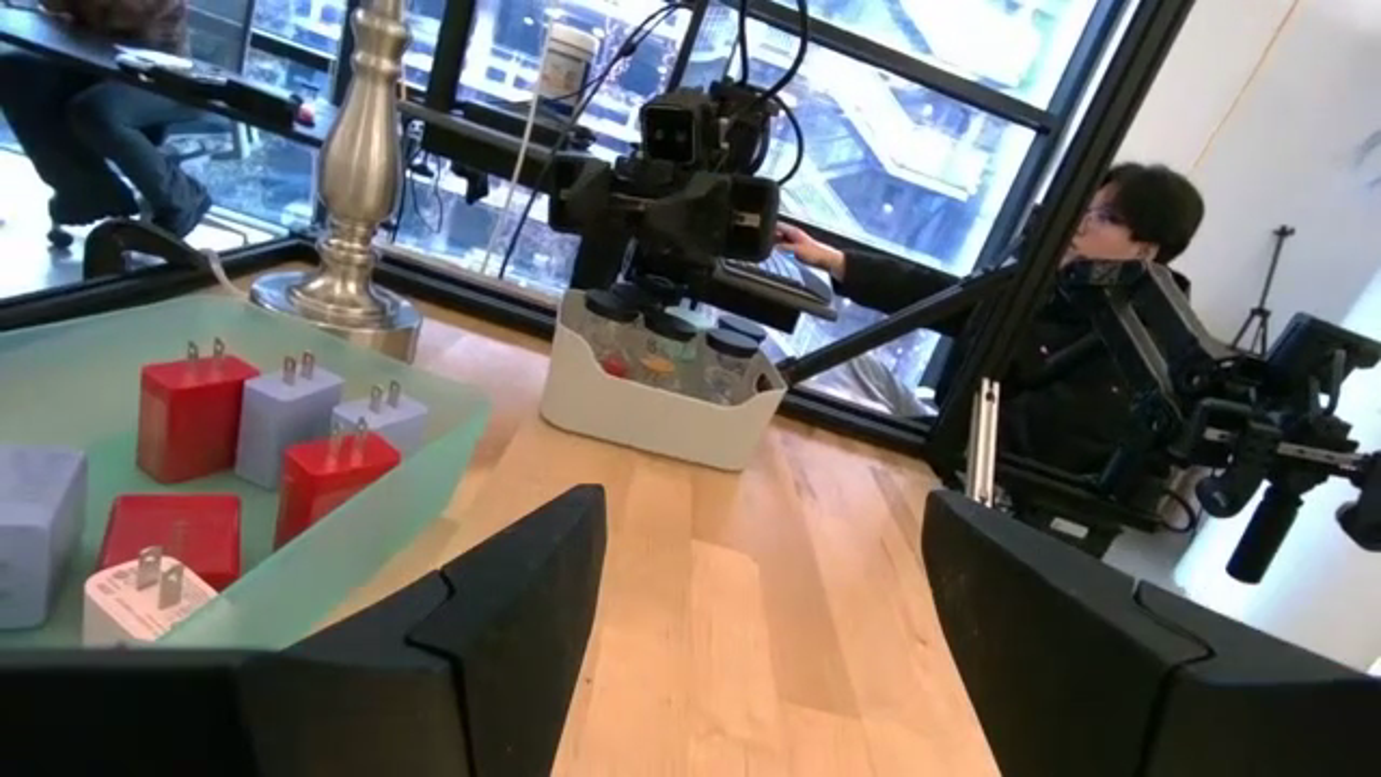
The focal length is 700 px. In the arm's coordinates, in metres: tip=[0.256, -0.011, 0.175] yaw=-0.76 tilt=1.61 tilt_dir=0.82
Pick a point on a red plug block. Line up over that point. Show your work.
Red plug block: at (180, 521)
Going straight down, the gripper lands: below the picture
Gap right in the picture ~ -0.183 m
Gap up in the picture ~ 0.161 m
Picture right, in the arm's axes = (cos(yaw), sin(yaw)) = (cos(-0.76), sin(-0.76)) = (0.725, -0.689)
Picture up, in the arm's axes = (-sin(yaw), cos(yaw)) = (0.689, 0.725)
Move = gap right * picture right + gap up * picture up = -0.183 * (0.725, -0.689) + 0.161 * (0.689, 0.725) = (-0.022, 0.243) m
New position = tip + move = (0.256, -0.011) + (-0.022, 0.243) = (0.234, 0.232) m
Length of the move = sqrt((-0.022)**2 + 0.243**2) = 0.244 m
Lined up before moving (within 0.02 m)? 0.244 >= 0.02, so no
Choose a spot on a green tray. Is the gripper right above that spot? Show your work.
Green tray: at (70, 363)
Going straight down, the gripper lands: below the picture
Gap right in the picture ~ -0.287 m
Gap up in the picture ~ 0.231 m
Picture right, in the arm's axes = (cos(yaw), sin(yaw)) = (cos(-0.76), sin(-0.76)) = (0.725, -0.689)
Picture up, in the arm's axes = (-sin(yaw), cos(yaw)) = (0.689, 0.725)
Move = gap right * picture right + gap up * picture up = -0.287 * (0.725, -0.689) + 0.231 * (0.689, 0.725) = (-0.049, 0.365) m
New position = tip + move = (0.256, -0.011) + (-0.049, 0.365) = (0.207, 0.354) m
Length of the move = sqrt((-0.049)**2 + 0.365**2) = 0.368 m
Lined up (within 0.02 m)? 0.368 >= 0.02, so no
